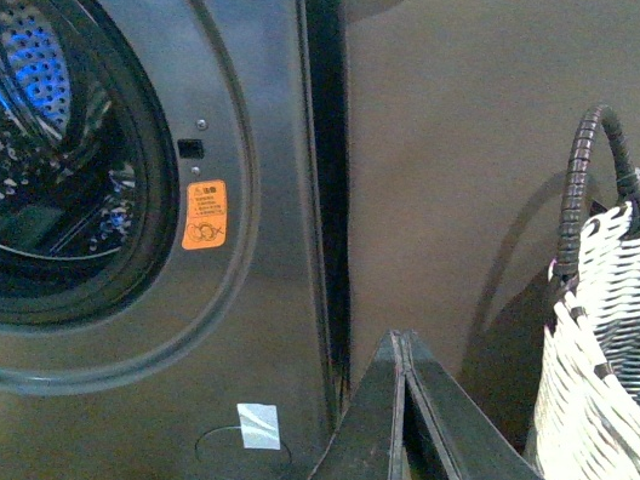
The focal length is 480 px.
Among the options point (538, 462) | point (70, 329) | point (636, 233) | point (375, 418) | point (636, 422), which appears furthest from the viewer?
point (70, 329)

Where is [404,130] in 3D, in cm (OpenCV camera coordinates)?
(6.3, -8.2, 35.8)

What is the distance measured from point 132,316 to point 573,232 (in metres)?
0.383

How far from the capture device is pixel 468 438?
2.69 inches

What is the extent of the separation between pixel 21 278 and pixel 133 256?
0.520 feet

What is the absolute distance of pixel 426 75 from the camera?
0.336 metres

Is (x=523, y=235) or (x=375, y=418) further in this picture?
(x=523, y=235)

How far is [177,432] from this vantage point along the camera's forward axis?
53.4cm

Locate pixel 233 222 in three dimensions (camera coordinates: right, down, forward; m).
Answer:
(-0.069, -0.014, 0.391)

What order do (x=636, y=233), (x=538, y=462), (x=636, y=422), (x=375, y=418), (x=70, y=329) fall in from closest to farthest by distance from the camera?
(x=375, y=418) → (x=636, y=422) → (x=538, y=462) → (x=636, y=233) → (x=70, y=329)

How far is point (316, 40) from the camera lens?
33.8 cm

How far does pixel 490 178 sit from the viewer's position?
1.206 ft

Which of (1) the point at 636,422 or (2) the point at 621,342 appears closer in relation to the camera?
(1) the point at 636,422

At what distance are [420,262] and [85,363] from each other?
350 mm

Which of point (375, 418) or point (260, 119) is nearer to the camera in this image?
point (375, 418)

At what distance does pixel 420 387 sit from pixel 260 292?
35.0 cm

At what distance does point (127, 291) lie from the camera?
45.3 cm

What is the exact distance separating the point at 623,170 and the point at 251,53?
10.31 inches

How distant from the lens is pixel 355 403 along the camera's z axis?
0.077 m

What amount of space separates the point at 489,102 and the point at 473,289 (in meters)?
0.165

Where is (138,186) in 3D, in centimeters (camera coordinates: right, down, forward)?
(-14.4, -4.3, 39.2)

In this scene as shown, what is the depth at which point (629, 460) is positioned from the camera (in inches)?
7.03

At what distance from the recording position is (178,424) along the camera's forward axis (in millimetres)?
528
